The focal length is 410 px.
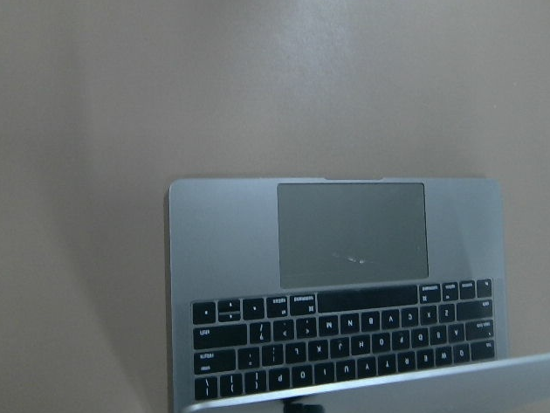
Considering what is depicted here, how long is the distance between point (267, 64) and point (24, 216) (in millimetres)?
219

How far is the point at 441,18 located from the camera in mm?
389

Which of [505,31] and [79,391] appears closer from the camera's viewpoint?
[79,391]

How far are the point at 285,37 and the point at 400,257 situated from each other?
212mm

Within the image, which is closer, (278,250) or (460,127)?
(278,250)

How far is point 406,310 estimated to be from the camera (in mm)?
352

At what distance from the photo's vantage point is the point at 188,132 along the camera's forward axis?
32.0 centimetres

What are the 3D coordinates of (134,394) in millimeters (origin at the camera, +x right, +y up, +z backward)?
(-104, -139, -300)

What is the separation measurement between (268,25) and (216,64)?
0.057 m

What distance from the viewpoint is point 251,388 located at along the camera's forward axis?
1.032 ft

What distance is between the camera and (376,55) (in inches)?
14.50

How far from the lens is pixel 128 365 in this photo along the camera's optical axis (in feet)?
0.985

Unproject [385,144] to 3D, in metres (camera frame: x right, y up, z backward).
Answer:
(0.099, 0.056, -0.366)

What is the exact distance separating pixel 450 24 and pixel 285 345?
33.5cm

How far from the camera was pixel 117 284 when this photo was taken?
0.987ft

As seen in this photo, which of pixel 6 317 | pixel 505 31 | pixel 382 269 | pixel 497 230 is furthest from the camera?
pixel 505 31

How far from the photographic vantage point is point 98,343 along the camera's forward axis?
0.295m

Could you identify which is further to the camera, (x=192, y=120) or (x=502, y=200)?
(x=502, y=200)

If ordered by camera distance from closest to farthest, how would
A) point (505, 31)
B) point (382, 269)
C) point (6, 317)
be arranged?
point (6, 317) < point (382, 269) < point (505, 31)

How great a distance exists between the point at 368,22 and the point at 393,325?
270 mm

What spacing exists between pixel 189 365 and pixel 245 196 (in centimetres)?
13.5

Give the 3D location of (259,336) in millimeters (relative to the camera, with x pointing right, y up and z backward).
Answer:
(-12, -102, -318)

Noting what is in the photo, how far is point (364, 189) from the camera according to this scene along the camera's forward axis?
1.143 ft
